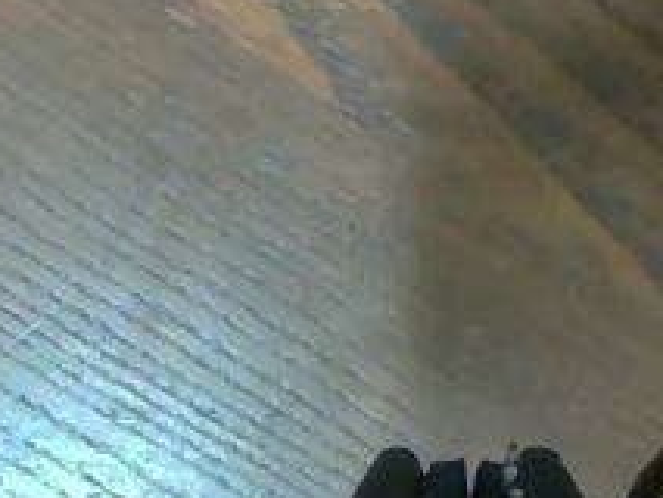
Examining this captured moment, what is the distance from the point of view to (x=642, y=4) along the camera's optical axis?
181mm

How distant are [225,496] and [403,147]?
2.75 inches

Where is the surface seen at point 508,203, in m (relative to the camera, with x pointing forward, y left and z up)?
(0.184, -0.033, 0.008)

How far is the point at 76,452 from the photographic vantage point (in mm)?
191

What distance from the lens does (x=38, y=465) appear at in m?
0.191

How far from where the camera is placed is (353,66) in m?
0.185

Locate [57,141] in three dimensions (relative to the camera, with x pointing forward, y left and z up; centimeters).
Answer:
(18.8, 4.8, 2.0)

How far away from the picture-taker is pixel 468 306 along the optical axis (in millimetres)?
186

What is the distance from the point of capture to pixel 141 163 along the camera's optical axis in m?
0.188

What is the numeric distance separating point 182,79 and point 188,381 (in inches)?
2.14

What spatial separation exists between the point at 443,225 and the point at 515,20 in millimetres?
40

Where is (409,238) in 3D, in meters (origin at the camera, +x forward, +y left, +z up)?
(0.186, -0.015, 0.002)

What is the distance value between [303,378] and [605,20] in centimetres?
8.6

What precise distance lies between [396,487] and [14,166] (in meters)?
0.125

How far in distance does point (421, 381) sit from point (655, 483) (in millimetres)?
47

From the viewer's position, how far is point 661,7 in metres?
0.181

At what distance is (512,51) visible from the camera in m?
0.183

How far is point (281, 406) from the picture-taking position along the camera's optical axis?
0.618 ft
